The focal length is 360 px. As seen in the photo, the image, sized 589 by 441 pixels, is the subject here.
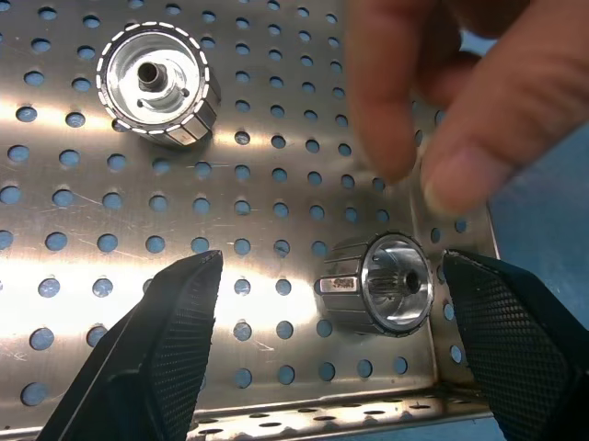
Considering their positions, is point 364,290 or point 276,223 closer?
point 364,290

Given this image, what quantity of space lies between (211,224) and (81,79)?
0.317 ft

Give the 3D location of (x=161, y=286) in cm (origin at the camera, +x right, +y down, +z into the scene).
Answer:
(-2.7, 1.4, 7.8)

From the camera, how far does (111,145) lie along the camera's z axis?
170 millimetres

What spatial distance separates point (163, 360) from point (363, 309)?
0.097 m

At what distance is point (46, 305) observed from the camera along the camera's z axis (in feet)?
0.473

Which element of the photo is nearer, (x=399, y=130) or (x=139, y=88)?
(x=399, y=130)

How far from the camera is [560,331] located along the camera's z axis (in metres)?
0.064

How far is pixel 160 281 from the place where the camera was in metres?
0.080

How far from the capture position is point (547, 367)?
64 millimetres

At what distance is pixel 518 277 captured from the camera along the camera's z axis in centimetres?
7.6

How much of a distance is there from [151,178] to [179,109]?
0.035m

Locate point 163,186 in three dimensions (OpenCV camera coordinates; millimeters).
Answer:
(-59, -16, 170)

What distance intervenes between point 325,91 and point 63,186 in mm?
141

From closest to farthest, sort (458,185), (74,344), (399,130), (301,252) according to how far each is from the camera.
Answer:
(458,185) < (399,130) < (74,344) < (301,252)

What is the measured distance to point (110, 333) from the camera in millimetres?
68

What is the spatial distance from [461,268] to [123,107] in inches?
5.62

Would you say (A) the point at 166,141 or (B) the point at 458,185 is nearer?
(B) the point at 458,185

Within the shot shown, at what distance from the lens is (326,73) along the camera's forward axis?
0.209 meters

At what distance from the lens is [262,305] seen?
0.166 m

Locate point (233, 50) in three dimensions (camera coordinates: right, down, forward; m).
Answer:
(-0.031, -0.093, 0.197)

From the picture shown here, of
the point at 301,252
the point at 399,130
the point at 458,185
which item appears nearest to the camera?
the point at 458,185

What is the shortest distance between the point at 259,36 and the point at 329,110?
0.190 feet
